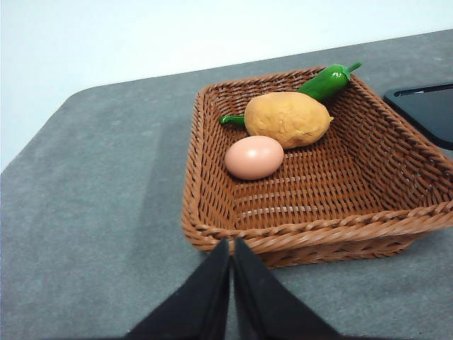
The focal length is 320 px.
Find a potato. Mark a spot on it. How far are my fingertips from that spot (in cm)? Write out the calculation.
Where the fingertips would meet: pixel (234, 247), depth ≈ 12.3 cm
Potato: pixel (287, 117), depth ≈ 33.3 cm
Ahead = object depth − fingertip depth = 33.3 − 12.3 = 21.0 cm
Right of the fingertips ≈ 5.7 cm
Down from the fingertips ≈ -8.4 cm
Distance = √(ahead² + right² + down²) = √(21.0² + 5.7² + (-8.4)²) = 23.3 cm
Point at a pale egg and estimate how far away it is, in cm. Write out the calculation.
Location: (254, 156)
Edges: (226, 164), (283, 150)
Apparent span = √((283 − 226)² + (164 − 150)²) = 59 px
True span ≈ 5.9 cm
Depth = focal length × true span ÷ apparent span = 320 × 5.9 ÷ 59 = 32.0 cm
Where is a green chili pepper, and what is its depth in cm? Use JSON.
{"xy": [323, 82], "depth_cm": 38.1}
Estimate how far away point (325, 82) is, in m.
0.380
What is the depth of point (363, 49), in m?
0.682
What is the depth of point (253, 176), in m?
0.316
